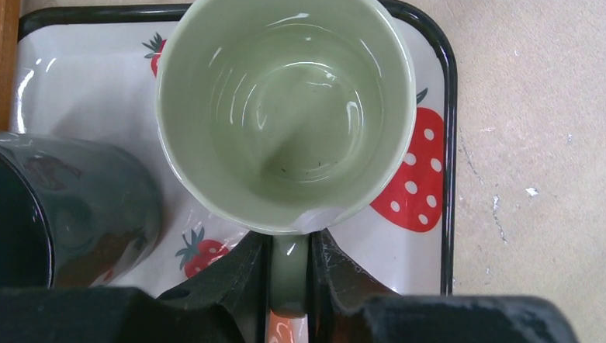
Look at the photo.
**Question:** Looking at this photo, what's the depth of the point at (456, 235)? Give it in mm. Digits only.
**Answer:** 197

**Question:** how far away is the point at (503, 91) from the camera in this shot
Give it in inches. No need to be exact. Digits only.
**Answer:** 7

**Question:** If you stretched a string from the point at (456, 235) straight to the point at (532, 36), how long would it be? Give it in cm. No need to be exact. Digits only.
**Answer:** 12

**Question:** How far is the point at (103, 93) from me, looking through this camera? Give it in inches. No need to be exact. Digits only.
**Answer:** 8

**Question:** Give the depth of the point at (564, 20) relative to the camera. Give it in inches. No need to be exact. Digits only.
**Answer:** 7

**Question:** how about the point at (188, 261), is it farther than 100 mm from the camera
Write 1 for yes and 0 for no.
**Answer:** 1

